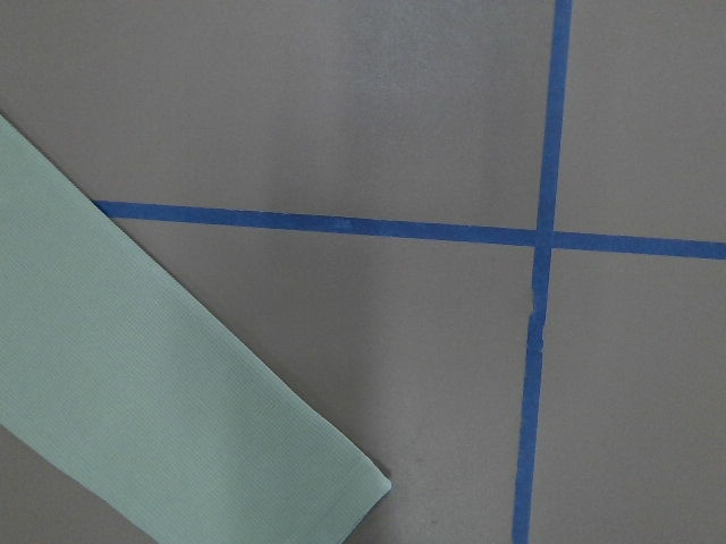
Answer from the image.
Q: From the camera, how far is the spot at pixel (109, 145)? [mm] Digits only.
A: 328
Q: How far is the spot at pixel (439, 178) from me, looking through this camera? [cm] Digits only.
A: 31.5
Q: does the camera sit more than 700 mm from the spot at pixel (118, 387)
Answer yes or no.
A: no
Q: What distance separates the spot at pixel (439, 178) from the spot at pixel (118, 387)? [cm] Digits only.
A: 23.6
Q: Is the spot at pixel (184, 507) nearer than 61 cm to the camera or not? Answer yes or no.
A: yes
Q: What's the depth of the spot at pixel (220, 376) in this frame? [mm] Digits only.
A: 323
